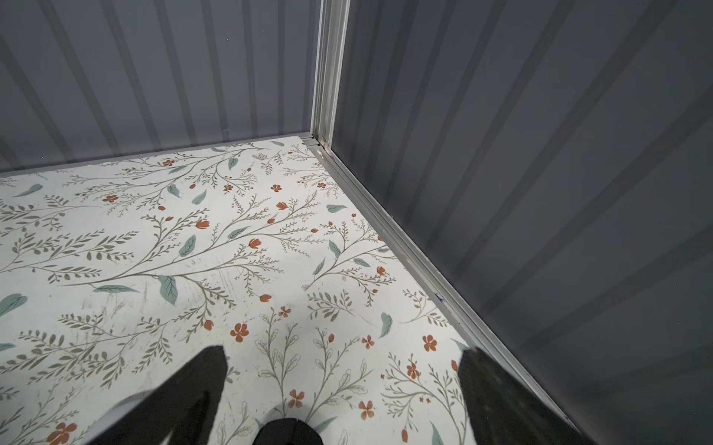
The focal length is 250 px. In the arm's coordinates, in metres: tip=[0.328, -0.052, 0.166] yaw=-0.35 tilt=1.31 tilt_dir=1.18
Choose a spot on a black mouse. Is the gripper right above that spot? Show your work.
Black mouse: at (290, 430)
Going straight down, the gripper lands at: (315, 443)
Gap right in the image ≈ -0.021 m
Gap up in the image ≈ 0.004 m
Image right, in the arm's axes = (cos(yaw), sin(yaw)) = (cos(-0.35), sin(-0.35)) = (0.939, -0.343)
Image up, in the arm's axes = (-sin(yaw), cos(yaw)) = (0.343, 0.939)
Move = gap right × image right + gap up × image up = -0.021 × (0.939, -0.343) + 0.004 × (0.343, 0.939) = (-0.018, 0.011) m
Target = tip + move = (0.328, -0.052) + (-0.018, 0.011) = (0.310, -0.041) m
Distance to move = √((-0.018)² + 0.011²) = 0.021 m
Lined up (within 0.02 m)? 0.021 ≥ 0.02, so no
